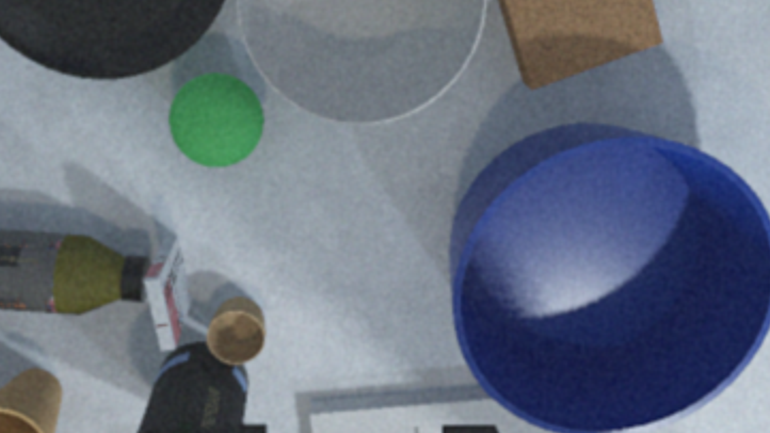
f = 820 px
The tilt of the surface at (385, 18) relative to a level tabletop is 0°.
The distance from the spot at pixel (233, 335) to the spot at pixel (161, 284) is 98 mm.
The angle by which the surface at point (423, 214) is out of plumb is 90°.
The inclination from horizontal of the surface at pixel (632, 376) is 82°.
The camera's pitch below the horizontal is 70°.
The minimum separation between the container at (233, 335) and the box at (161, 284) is 16 mm.
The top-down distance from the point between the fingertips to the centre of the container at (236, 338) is 185 mm.
